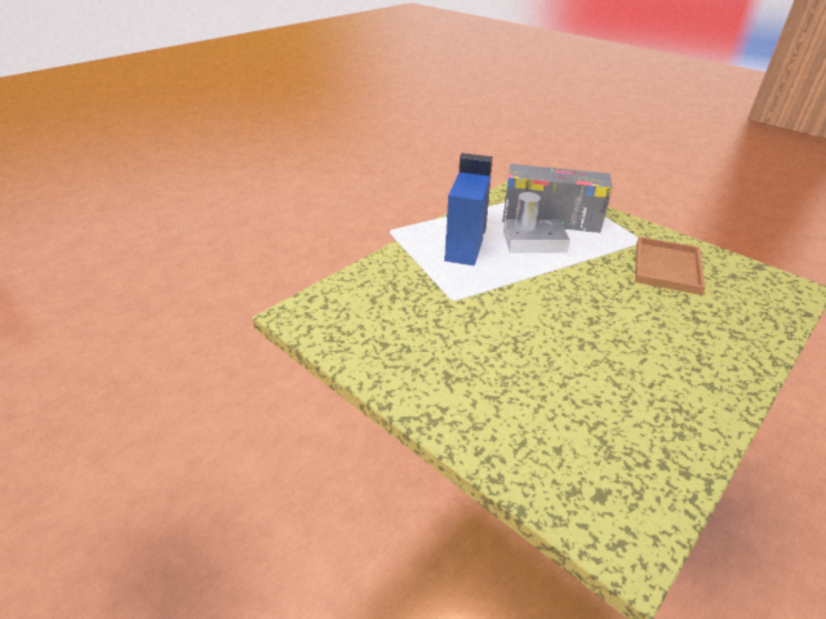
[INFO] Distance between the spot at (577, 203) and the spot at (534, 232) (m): 0.109 meters
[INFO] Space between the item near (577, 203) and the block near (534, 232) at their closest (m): 0.012 meters
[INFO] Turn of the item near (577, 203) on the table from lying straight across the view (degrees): 11°
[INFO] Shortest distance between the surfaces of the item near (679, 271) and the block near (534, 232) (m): 0.120 meters
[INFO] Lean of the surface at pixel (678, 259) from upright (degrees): 90°
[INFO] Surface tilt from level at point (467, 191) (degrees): 1°
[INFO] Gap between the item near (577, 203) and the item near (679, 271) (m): 0.068 meters
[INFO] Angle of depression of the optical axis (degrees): 38°
